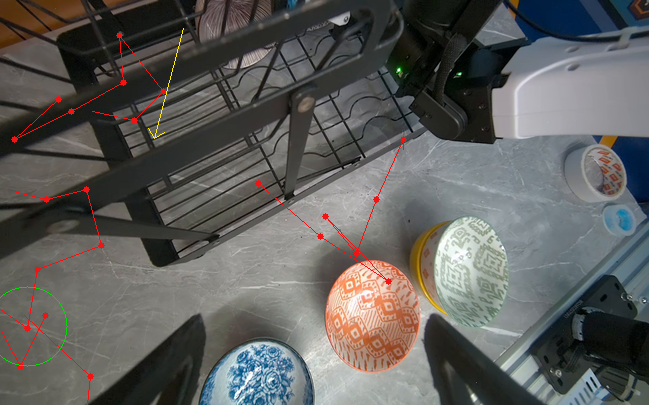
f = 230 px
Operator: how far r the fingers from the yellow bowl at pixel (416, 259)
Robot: around 23.2 cm
